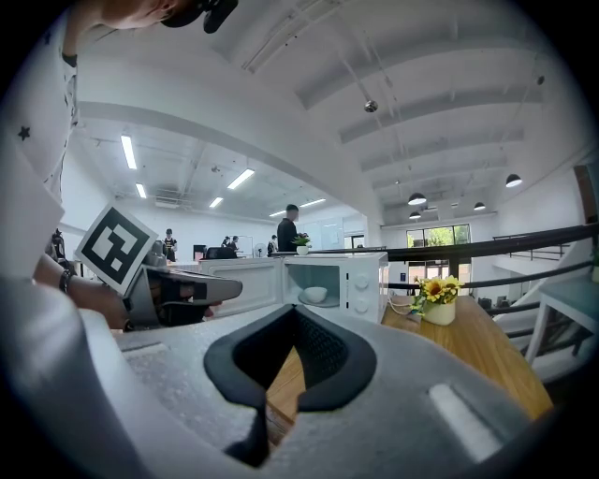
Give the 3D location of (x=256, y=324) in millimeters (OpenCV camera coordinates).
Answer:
(-24, 53, 74)

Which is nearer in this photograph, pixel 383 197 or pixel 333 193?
pixel 333 193

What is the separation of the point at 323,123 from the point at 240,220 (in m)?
4.64

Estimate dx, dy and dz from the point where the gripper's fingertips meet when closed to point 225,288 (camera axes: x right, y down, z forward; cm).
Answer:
(-7.8, 0.9, 4.3)

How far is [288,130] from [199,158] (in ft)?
8.47

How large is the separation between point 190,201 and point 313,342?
6.02 m

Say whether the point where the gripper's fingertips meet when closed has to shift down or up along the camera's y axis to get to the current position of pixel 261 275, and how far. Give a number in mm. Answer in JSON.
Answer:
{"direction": "down", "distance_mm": 121}

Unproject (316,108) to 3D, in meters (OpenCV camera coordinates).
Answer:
(0.385, -2.470, 2.182)

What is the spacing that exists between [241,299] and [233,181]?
3.57 meters

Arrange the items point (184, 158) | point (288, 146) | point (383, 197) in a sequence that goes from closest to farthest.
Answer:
point (288, 146) < point (184, 158) < point (383, 197)

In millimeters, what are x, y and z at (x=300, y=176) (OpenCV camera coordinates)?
(61, -939, 2124)

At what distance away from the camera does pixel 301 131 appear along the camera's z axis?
2.02 meters

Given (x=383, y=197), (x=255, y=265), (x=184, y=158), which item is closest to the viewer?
(x=255, y=265)

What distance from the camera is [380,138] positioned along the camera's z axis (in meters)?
2.84

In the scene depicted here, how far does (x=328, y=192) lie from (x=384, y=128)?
2.16 m

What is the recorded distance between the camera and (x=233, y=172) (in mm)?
3765

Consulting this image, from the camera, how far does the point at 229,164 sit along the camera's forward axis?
3.42m

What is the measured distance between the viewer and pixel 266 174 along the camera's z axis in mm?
4050

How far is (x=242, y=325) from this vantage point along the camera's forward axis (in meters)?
0.07

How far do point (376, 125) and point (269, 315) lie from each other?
392.1cm

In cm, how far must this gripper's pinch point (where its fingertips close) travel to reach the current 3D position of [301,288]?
70.9

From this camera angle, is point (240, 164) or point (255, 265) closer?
point (255, 265)

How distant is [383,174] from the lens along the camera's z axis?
13.280 ft

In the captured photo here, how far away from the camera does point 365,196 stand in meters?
4.10

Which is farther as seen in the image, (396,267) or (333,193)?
(396,267)

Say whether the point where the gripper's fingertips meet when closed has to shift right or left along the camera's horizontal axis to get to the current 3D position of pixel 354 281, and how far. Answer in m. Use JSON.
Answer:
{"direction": "right", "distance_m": 0.188}

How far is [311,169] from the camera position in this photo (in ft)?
6.96
